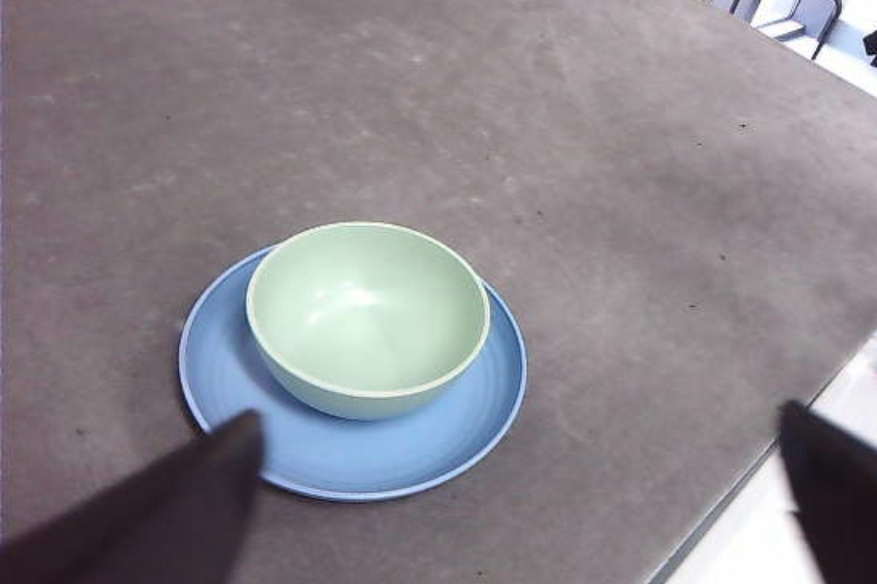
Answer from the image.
[request] What does the arm have to do, in the gripper's frame, to bring its fingertips to the blue plate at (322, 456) in m? Leave out the unit. Count right and down and forward as positive.
[reply] -0.111, +0.174, +0.228
[request] In this image, how far are the gripper's fingertips from the green bowl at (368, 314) in m? Leave out the unit.
[reply] 0.365
